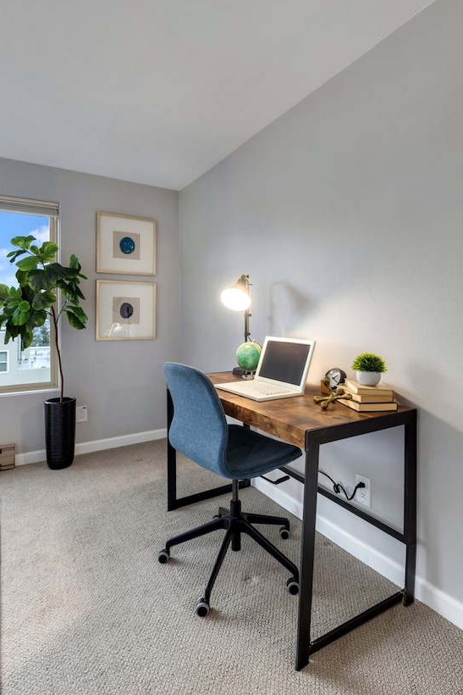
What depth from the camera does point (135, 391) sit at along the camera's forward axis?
11.7 feet

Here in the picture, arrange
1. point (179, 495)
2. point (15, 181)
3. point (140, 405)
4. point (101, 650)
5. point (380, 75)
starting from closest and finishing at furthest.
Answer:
1. point (101, 650)
2. point (380, 75)
3. point (179, 495)
4. point (15, 181)
5. point (140, 405)

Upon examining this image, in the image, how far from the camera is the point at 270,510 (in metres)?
2.33

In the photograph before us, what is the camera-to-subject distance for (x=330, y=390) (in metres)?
1.70

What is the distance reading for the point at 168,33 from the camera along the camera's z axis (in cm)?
162

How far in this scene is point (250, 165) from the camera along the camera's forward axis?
2.58m

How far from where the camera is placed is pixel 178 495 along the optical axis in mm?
2521

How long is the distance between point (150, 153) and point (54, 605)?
9.11 feet

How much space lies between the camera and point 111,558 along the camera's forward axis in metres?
1.90

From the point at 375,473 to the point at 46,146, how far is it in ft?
9.77

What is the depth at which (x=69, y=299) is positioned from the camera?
299 cm

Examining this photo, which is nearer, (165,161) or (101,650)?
(101,650)

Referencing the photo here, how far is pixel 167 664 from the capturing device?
1314mm

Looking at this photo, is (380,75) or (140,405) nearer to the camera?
(380,75)

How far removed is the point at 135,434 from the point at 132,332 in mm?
939

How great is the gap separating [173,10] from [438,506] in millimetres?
2228

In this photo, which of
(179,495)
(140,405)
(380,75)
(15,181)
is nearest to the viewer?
(380,75)

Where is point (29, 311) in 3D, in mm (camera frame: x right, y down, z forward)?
(-1459, -262, 2809)

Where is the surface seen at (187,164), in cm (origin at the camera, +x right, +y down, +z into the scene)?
(-34, -145, 300)

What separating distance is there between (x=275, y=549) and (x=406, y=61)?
7.12 ft

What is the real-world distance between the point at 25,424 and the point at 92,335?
0.87m

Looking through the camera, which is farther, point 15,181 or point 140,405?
point 140,405

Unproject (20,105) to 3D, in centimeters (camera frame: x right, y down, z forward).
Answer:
(-120, -138, 221)
